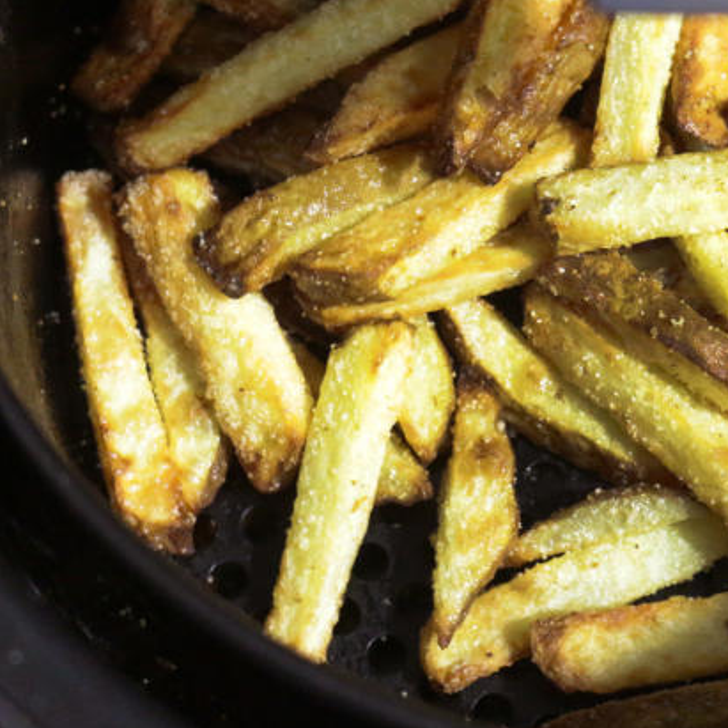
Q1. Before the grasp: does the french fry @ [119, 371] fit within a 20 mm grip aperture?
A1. Yes.

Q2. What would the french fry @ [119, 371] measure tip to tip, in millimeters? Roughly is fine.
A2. 62

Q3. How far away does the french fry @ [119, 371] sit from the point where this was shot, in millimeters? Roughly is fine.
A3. 391

